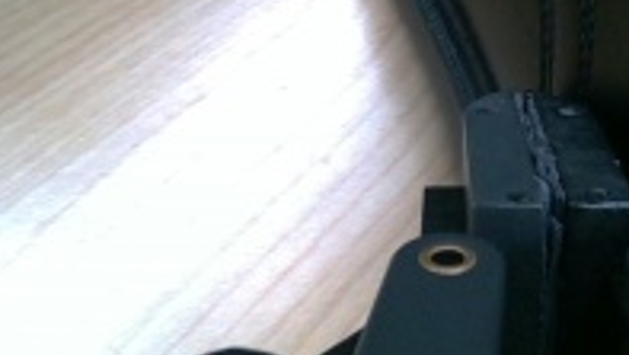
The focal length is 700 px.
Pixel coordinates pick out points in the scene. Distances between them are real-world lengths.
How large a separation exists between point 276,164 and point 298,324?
32 mm

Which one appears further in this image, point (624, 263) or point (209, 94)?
point (209, 94)

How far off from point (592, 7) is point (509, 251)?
0.133 ft

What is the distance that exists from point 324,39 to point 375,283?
0.179 feet

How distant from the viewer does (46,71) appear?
147 mm

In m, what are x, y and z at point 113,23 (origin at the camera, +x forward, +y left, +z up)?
(0.151, 0.040, 0.032)

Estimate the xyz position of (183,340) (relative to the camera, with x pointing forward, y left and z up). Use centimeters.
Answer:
(13.5, 2.3, -3.0)

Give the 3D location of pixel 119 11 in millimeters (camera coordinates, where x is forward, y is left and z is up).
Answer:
(152, 39, 35)

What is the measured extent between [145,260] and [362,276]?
0.134 feet

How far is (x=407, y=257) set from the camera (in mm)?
75

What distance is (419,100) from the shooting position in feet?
0.506

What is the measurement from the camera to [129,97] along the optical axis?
0.147m

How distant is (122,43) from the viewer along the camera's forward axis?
15.0 cm

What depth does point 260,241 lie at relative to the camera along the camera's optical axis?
0.142 meters

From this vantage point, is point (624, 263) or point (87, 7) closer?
point (624, 263)

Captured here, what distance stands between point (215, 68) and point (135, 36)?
1.7 cm

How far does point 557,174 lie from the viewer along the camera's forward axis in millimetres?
84

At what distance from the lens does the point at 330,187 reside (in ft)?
0.481

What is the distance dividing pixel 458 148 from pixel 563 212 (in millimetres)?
73

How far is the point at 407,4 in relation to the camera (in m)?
0.161

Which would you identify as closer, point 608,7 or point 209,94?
point 608,7
